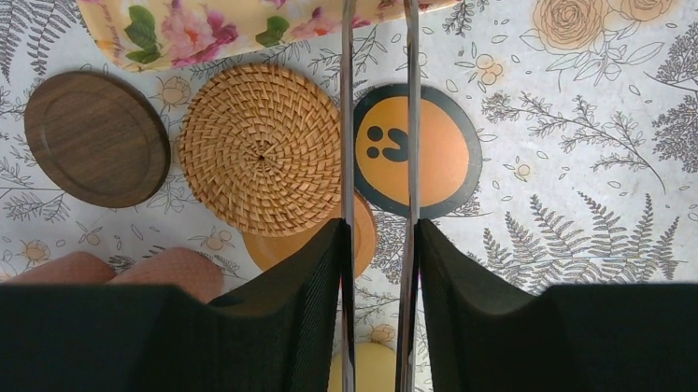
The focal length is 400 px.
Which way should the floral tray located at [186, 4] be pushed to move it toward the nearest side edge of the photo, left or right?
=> left
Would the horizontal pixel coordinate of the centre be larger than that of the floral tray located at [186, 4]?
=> yes
